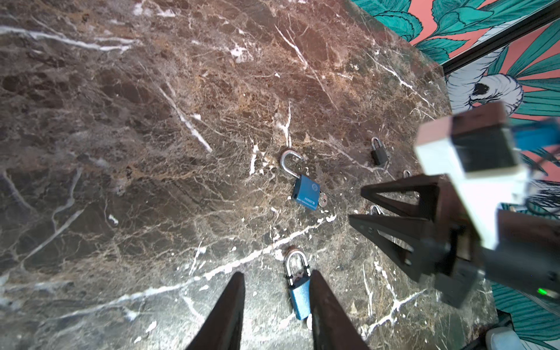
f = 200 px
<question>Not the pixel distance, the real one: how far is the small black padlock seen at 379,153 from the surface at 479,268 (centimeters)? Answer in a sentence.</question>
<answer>From the small black padlock seen at 379,153 to the surface at 479,268 it is 26.4 cm.</answer>
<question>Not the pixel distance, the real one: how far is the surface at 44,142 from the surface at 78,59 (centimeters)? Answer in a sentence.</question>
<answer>From the surface at 44,142 to the surface at 78,59 it is 8.1 cm.</answer>
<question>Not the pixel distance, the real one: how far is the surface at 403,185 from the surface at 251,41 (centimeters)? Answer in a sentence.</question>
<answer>From the surface at 403,185 to the surface at 251,41 it is 27.0 cm.</answer>
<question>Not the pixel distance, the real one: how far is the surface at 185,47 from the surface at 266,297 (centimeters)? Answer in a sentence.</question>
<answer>From the surface at 185,47 to the surface at 266,297 it is 29.6 cm.</answer>
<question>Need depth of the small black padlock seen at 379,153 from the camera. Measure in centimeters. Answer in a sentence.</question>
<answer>The small black padlock seen at 379,153 sits 37.6 cm from the camera.</answer>
